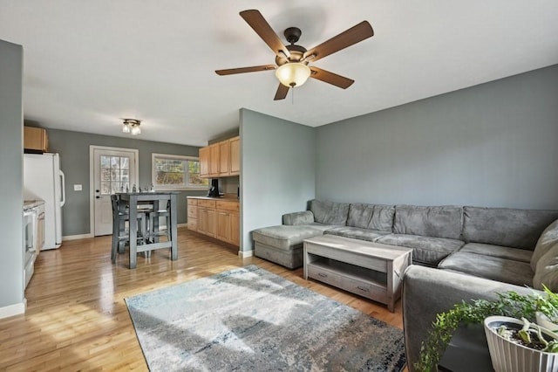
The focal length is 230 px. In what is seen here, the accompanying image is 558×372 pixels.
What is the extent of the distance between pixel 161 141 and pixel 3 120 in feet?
14.5

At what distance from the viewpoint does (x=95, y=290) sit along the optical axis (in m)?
2.62

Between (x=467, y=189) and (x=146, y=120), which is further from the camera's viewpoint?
(x=146, y=120)

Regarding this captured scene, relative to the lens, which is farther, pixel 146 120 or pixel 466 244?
pixel 146 120

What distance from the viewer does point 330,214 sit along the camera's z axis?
14.3 ft

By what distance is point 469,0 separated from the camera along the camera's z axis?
163 centimetres

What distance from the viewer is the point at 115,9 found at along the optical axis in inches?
65.9

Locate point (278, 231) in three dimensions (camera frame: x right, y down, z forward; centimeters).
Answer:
(-1, 70, 356)

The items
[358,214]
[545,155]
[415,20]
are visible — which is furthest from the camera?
[358,214]

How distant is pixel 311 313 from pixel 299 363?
24.8 inches

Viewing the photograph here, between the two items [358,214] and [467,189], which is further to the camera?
[358,214]

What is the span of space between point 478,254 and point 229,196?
4.57 m

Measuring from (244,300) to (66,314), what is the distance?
1615 millimetres

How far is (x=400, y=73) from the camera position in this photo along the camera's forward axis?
8.82ft

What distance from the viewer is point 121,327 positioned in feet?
6.36

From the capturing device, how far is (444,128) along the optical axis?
3326mm

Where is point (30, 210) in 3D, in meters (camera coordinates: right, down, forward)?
(-3.06, 0.29, 2.85)

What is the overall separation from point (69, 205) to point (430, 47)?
697 centimetres

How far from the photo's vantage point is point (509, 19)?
182cm

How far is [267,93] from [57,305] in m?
3.32

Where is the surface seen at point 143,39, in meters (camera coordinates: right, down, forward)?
(-1.19, -1.28, 2.03)

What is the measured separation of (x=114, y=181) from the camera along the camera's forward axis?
5.71m

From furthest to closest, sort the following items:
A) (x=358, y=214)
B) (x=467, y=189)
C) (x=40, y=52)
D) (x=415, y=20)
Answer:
(x=358, y=214)
(x=467, y=189)
(x=40, y=52)
(x=415, y=20)
